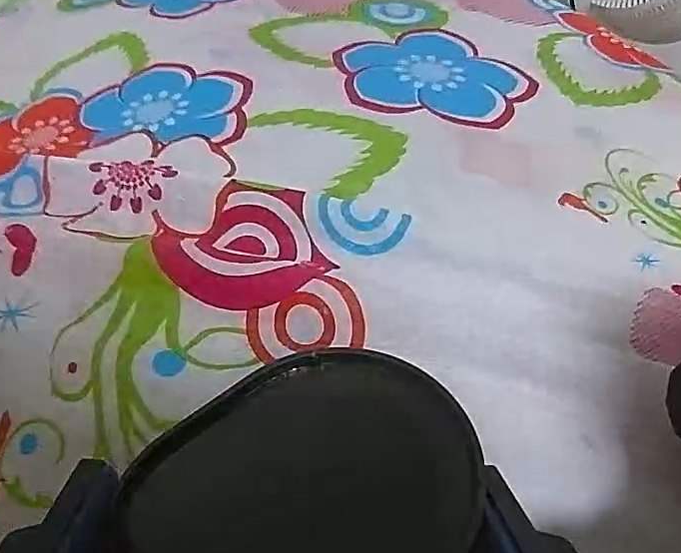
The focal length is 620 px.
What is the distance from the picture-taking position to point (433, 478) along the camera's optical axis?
105 millimetres

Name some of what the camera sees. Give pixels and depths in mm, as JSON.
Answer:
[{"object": "black case", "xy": [293, 518], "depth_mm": 102}]

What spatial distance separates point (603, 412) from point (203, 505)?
0.10 metres

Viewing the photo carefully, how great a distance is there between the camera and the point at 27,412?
0.14 m

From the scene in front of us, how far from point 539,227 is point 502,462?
0.08 metres

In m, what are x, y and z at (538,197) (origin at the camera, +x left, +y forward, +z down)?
(-0.064, 0.190, -0.026)

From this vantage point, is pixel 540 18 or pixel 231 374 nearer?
pixel 231 374

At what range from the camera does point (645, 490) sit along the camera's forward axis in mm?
123

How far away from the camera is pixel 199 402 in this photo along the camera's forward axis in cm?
14.1

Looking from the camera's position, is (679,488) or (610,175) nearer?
(679,488)

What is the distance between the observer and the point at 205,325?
6.16 inches

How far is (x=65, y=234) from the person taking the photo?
0.595ft

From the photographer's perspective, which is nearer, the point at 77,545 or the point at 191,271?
the point at 77,545

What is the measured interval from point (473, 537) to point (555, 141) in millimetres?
158

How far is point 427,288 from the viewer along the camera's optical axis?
164mm

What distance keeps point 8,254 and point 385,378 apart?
0.431 ft

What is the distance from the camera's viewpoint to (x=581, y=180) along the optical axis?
0.644 feet

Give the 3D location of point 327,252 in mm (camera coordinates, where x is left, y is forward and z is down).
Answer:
(4, 173, -7)
